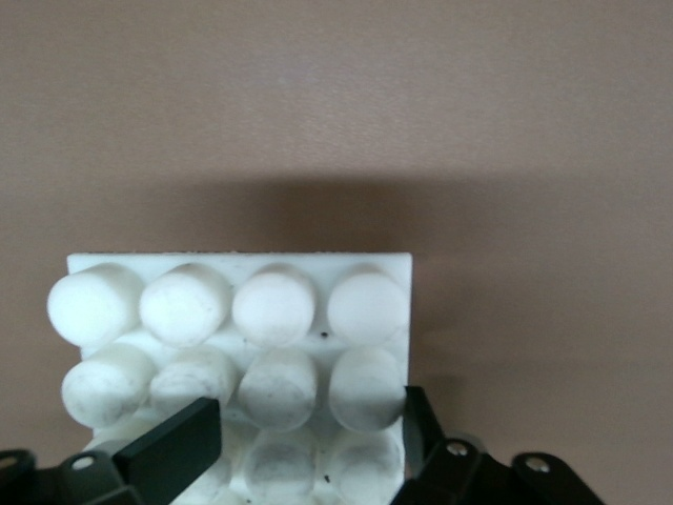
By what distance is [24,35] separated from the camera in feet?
0.461

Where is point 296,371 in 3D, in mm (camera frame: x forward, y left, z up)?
(133, 14, -39)

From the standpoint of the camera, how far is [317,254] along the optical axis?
0.139 m

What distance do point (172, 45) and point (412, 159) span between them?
0.092 metres

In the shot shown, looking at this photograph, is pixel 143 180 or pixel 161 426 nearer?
pixel 161 426

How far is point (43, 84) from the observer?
5.65 inches

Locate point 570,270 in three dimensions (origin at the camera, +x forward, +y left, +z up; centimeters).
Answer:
(15.0, -8.6, -0.6)

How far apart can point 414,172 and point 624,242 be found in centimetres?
8.1

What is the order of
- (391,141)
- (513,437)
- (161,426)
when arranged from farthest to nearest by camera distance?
1. (513,437)
2. (391,141)
3. (161,426)

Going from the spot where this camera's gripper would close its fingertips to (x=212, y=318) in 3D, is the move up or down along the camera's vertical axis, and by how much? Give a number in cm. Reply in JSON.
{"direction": "up", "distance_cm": 3.9}

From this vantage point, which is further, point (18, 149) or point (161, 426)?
point (18, 149)

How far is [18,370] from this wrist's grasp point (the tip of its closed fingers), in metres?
0.123

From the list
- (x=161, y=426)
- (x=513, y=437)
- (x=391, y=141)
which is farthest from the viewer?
(x=513, y=437)

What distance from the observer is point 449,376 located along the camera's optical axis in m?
0.160

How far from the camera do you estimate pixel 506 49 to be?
13.5 cm

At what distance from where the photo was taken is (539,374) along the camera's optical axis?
158mm

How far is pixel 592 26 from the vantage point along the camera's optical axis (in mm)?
133

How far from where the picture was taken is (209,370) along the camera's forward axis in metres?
0.138

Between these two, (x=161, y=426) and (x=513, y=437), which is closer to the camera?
(x=161, y=426)

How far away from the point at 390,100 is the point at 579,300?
10.2 cm

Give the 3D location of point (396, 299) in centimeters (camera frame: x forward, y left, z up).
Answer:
(12.7, -1.8, -1.4)

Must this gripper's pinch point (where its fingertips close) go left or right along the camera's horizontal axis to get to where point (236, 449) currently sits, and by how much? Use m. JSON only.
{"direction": "left", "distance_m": 0.027}

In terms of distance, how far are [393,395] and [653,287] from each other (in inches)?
4.19

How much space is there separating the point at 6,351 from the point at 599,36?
0.826 ft

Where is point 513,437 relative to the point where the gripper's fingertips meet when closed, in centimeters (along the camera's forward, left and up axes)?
(0.1, -8.2, -1.5)

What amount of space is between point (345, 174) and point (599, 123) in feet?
0.293

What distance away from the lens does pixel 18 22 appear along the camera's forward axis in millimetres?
140
